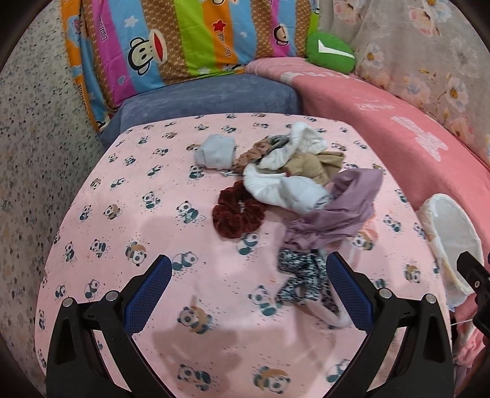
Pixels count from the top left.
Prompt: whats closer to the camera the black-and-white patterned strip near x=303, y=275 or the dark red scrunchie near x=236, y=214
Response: The black-and-white patterned strip is the nearer one.

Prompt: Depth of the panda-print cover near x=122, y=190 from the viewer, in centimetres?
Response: Approximately 28 cm.

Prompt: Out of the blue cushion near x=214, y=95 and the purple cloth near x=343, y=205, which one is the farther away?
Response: It would be the blue cushion.

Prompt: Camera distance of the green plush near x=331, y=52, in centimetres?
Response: I'd say 83 cm.

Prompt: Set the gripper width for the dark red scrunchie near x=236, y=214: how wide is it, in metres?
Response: Best guess: 0.06 m.

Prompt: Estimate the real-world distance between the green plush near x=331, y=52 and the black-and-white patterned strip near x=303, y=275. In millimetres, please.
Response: Approximately 1293 mm.

